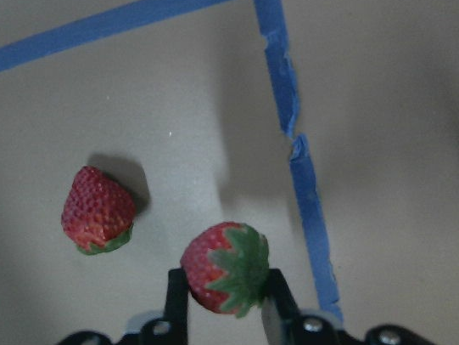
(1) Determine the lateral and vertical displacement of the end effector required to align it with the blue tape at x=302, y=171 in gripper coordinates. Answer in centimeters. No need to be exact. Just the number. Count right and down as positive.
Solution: (3, -5)
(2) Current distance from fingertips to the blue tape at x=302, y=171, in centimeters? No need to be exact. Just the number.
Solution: 6
